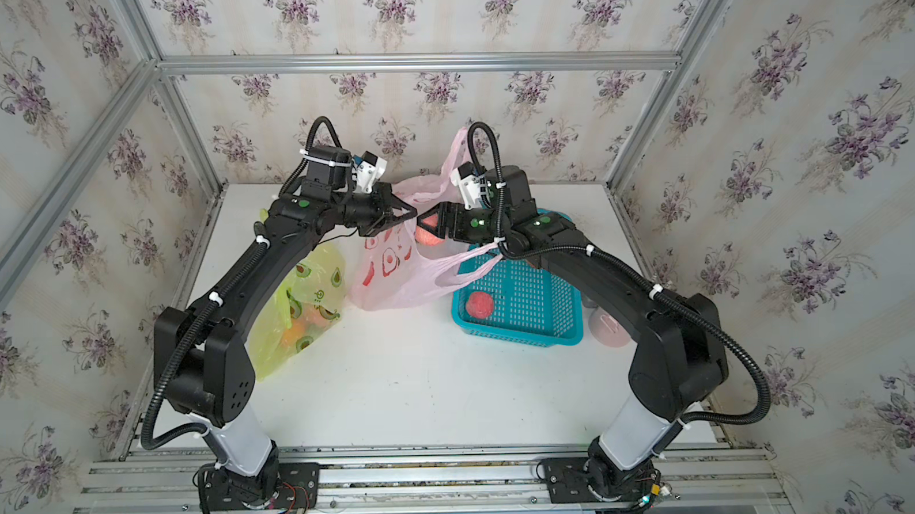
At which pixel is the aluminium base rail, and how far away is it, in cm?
(721, 507), 73.5 cm
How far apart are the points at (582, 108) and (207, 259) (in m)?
1.034
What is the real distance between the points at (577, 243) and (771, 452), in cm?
60.6
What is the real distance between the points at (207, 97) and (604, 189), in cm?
111.4
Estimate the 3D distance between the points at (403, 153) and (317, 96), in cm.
27.9
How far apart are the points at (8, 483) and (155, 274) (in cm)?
44.7
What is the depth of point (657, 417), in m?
0.516
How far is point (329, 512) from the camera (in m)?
0.719
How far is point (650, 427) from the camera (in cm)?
54.7
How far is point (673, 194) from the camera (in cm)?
103.6
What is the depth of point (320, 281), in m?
0.839
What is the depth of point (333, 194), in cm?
68.3
